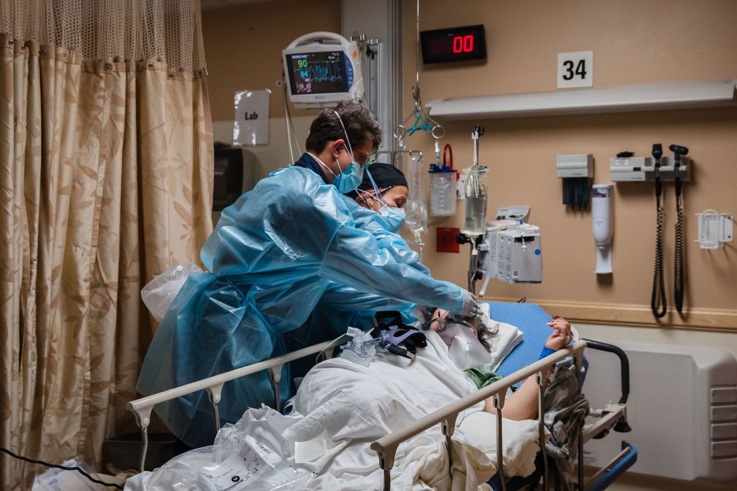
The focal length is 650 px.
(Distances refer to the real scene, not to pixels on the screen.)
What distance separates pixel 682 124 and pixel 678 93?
17 centimetres

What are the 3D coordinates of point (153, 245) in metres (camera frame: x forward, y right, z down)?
(2.27, -0.76, 0.00)

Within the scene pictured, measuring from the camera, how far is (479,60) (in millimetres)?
3242

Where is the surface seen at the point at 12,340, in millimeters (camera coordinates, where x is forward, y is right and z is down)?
(1845, -1015, 270)

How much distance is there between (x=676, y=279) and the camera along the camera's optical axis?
9.63 ft

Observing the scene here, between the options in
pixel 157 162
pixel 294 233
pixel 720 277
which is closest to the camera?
pixel 294 233

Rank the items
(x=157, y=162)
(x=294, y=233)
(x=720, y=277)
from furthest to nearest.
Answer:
1. (x=720, y=277)
2. (x=157, y=162)
3. (x=294, y=233)

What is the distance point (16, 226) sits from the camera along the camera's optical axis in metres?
1.85

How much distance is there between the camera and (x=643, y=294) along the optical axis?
9.93 ft

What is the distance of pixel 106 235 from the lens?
2.18 metres

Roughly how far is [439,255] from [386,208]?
109 centimetres

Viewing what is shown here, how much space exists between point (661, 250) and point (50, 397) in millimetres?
2536

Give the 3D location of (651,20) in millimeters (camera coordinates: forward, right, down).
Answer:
(2938, 1282, -1020)

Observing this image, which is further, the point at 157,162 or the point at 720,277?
the point at 720,277

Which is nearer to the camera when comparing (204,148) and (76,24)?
(76,24)

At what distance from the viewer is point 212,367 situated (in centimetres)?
191

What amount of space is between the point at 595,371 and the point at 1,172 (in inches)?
101

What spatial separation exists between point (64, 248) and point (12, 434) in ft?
1.85

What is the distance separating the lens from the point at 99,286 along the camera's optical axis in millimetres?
2178

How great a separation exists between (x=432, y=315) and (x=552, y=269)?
1.18 metres

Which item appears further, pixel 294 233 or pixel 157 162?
pixel 157 162

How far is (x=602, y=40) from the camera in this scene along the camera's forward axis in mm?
3018

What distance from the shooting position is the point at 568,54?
307 cm
